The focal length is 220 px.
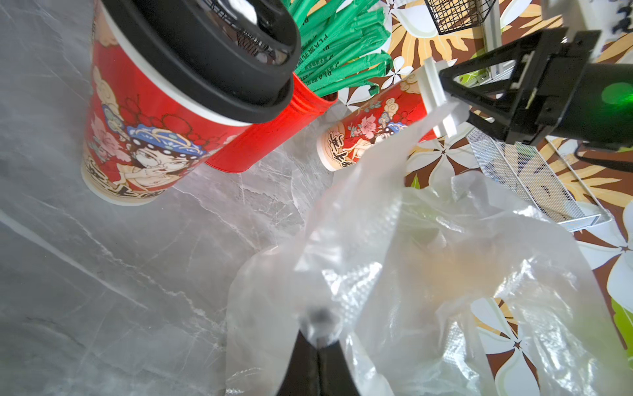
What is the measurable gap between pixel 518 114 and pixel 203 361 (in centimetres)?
35.2

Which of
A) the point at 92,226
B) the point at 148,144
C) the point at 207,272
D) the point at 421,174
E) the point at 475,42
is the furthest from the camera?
the point at 421,174

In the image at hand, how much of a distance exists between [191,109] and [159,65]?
19mm

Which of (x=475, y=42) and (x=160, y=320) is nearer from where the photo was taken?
(x=160, y=320)

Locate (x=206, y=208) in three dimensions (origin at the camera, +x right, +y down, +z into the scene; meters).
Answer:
(-0.120, 0.013, 0.246)

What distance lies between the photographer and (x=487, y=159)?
0.609 metres

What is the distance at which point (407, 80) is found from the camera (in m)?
0.263

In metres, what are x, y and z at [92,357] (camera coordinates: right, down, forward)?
(-0.151, 0.102, 0.150)

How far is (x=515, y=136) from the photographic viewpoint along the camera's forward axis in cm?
21.3

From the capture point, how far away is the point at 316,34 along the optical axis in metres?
0.224

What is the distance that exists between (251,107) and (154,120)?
47 millimetres

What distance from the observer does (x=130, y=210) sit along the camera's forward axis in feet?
0.631

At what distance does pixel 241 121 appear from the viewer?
0.335ft

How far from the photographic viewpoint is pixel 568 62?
6.74 inches

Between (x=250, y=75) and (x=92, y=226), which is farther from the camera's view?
(x=92, y=226)

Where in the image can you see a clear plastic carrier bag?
(428, 257)

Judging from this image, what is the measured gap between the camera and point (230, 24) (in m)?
0.088

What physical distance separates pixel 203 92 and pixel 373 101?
26.3cm
